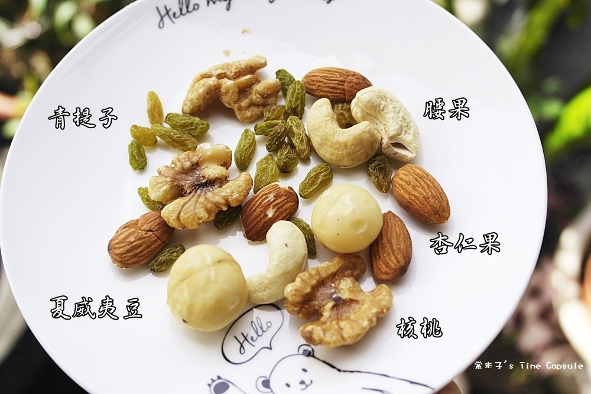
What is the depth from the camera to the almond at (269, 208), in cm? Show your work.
Opposite edges: (243, 234), (294, 190)
True span across the view ≈ 2.1 cm
Span in the image = √((294 - 243)² + (234 - 190)²) = 67 px
Focal length ≈ 810 px
Depth = focal length × true span / span in the image = 810 × 2.1 / 67 = 25.4 cm
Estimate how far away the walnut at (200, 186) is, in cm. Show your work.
Opposite edges: (163, 219), (247, 172)
True span across the view ≈ 2.9 cm
Span in the image = √((247 - 163)² + (219 - 172)²) = 96 px
Depth = focal length × true span / span in the image = 810 × 2.9 / 96 = 24.5 cm
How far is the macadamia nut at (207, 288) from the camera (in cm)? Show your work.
Opposite edges: (207, 244), (207, 332)
True span across the view ≈ 2.5 cm
Span in the image = 332 - 244 = 88 px
Depth = focal length × true span / span in the image = 810 × 2.5 / 88 = 23.0 cm
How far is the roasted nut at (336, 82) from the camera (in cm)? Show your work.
Opposite edges: (305, 74), (369, 87)
True span across the view ≈ 2.1 cm
Span in the image = √((369 - 305)² + (87 - 74)²) = 65 px
Depth = focal length × true span / span in the image = 810 × 2.1 / 65 = 26.2 cm
